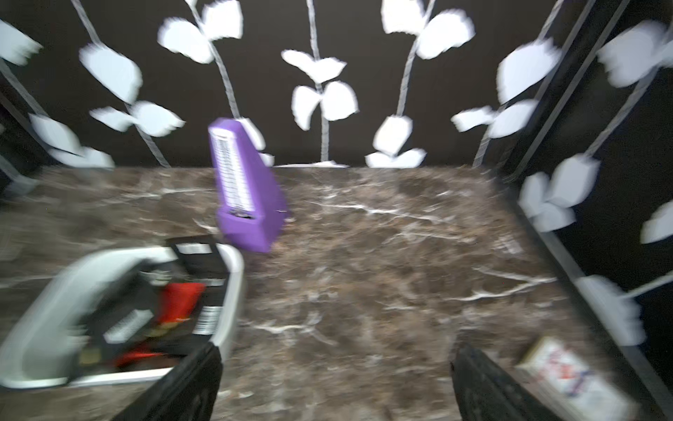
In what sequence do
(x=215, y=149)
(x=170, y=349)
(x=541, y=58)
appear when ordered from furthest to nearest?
(x=541, y=58) > (x=215, y=149) > (x=170, y=349)

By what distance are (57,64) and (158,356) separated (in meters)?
0.585

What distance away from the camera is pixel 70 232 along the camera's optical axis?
1.540 feet

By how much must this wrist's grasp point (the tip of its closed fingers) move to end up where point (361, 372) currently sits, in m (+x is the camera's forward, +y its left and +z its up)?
(0.212, -0.037, -0.138)

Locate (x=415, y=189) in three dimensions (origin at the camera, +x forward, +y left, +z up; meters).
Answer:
(0.543, -0.190, 0.057)

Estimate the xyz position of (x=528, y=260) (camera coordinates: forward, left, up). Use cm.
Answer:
(41.5, -34.6, -7.2)

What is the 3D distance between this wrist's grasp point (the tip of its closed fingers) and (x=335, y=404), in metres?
0.249

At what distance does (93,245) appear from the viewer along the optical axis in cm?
44.6

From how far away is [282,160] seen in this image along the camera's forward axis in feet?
1.998

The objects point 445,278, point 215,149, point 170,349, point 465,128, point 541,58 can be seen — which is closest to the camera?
point 170,349

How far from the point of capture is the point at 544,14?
39.3 centimetres

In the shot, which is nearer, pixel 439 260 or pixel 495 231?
pixel 439 260

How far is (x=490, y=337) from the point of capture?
33.3 cm

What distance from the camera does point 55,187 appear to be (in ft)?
1.833

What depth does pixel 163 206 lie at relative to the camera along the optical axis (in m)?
0.514

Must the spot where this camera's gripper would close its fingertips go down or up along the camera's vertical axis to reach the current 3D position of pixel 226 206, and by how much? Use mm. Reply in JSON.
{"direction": "up", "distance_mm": 67}

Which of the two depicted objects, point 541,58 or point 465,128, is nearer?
point 541,58

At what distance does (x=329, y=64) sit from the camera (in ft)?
1.508

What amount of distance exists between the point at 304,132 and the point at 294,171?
9.3 cm

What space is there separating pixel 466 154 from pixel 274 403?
60.1 centimetres

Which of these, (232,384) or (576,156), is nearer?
(232,384)

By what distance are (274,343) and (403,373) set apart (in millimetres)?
178

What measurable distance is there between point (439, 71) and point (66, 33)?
2.317 ft

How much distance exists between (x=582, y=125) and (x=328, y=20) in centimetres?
49.3

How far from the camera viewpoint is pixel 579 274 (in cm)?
41.3

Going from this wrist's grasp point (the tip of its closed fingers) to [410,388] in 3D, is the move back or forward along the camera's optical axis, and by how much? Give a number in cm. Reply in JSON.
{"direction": "forward", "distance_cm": 19.9}

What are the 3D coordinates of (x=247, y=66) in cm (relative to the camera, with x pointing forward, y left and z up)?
(46.6, 16.9, 27.5)
